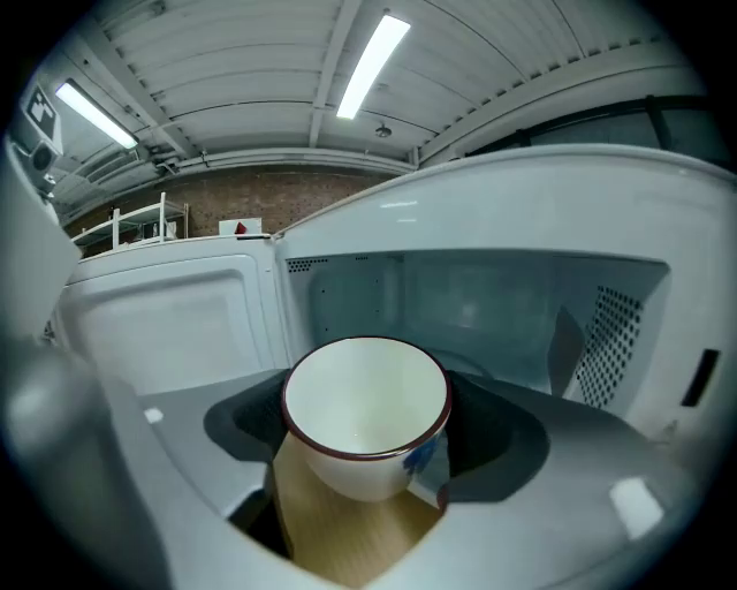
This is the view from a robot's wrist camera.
Need the camera-distance difference: point x=319, y=154 minus point x=347, y=218.
2080 mm
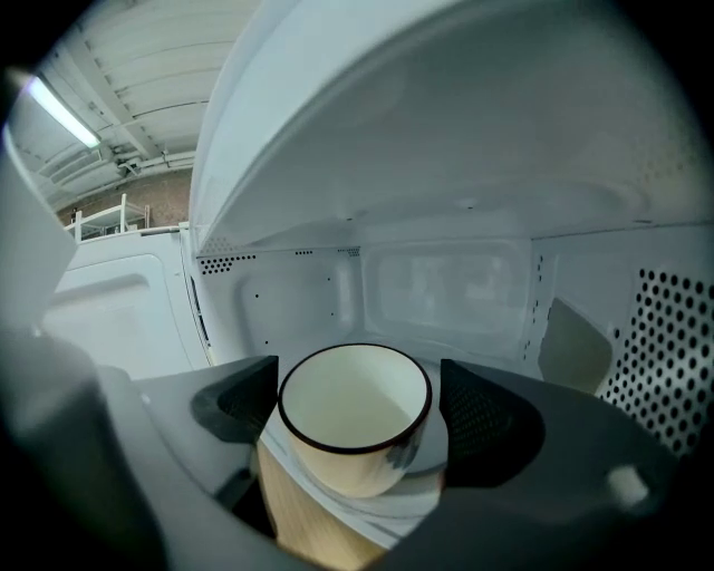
Need the camera-distance difference: point x=230, y=284 minus point x=209, y=268.
21 mm
